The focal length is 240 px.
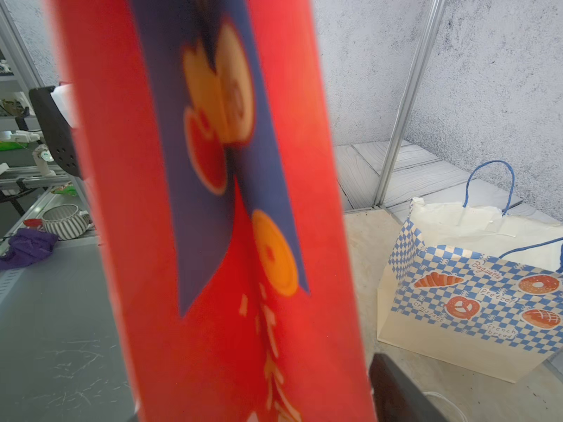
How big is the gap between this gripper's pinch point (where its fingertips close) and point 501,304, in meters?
0.449

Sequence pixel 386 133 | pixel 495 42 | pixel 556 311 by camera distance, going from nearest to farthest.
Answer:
pixel 556 311 → pixel 495 42 → pixel 386 133

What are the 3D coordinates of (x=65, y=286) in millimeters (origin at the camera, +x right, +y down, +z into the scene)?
(-534, 177, 595)

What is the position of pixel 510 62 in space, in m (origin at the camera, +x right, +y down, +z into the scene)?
(0.514, -0.309, 0.531)

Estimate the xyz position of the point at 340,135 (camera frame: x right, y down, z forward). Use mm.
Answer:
(200, -229, 792)

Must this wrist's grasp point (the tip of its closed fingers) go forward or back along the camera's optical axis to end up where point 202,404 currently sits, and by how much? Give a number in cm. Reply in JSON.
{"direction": "back", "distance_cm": 3.3}

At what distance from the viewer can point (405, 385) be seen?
0.233 feet

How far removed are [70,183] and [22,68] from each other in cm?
49.7

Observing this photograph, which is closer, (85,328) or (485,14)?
(85,328)

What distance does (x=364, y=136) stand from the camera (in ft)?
2.679

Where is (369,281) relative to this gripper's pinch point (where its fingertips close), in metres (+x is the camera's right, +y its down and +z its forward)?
(0.238, 0.125, 0.534)

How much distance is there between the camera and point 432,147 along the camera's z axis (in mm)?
745

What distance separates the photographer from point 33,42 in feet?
1.659

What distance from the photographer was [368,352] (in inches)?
18.82

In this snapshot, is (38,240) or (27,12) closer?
(27,12)

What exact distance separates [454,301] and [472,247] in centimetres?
15.5

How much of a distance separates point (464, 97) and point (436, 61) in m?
0.140

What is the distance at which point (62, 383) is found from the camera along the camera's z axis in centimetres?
43.5

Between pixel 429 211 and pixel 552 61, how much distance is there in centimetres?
36.5

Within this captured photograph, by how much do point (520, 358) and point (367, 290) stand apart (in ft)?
0.966

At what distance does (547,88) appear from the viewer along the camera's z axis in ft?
1.564

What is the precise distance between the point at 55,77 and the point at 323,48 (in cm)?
62.1

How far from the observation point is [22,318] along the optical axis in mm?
530

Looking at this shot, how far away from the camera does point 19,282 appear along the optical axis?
0.605 metres

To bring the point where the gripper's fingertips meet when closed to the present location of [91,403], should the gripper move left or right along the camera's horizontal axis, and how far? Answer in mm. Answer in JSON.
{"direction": "left", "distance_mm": 339}

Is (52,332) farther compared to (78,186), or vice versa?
(78,186)

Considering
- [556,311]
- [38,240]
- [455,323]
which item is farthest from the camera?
[38,240]
